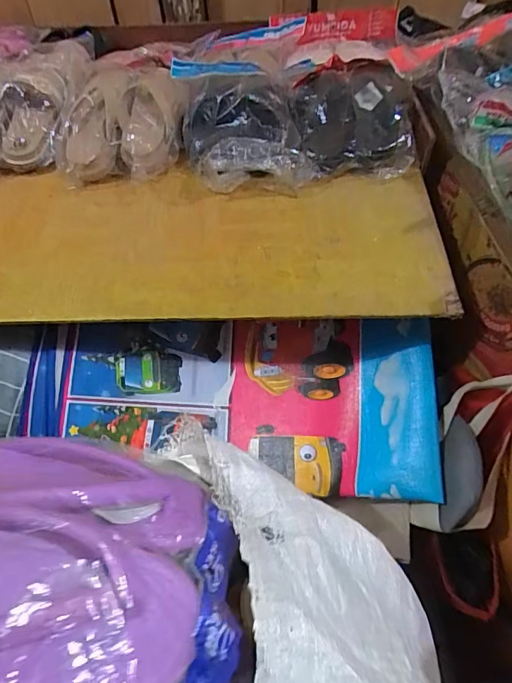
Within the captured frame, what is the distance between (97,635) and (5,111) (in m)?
0.793

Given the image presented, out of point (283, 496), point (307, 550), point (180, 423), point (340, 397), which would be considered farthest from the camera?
point (340, 397)

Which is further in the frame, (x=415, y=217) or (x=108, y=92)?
(x=108, y=92)

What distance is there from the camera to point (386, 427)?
647 millimetres

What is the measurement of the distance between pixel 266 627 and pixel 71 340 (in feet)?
1.601

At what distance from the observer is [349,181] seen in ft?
2.337

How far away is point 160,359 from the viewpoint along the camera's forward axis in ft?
2.248

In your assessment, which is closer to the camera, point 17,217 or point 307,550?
point 307,550

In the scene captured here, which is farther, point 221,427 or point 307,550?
point 221,427

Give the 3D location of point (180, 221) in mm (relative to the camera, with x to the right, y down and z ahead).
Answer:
(-119, -187, 673)

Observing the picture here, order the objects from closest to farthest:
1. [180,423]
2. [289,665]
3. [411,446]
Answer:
[289,665]
[180,423]
[411,446]

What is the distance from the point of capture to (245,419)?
691mm

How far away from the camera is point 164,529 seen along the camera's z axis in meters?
0.367

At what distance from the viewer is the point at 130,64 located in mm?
805

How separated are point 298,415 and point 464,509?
0.870 ft

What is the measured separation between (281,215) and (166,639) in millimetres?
556

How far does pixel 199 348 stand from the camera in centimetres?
69.7

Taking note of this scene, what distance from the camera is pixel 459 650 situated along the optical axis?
653 millimetres

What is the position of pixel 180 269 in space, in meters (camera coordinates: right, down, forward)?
(-0.106, -0.101, 0.608)

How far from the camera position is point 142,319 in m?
0.576

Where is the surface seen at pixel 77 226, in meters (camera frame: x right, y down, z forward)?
(-0.276, -0.178, 0.666)

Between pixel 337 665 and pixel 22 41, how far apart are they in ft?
3.906

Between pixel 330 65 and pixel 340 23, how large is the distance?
194mm
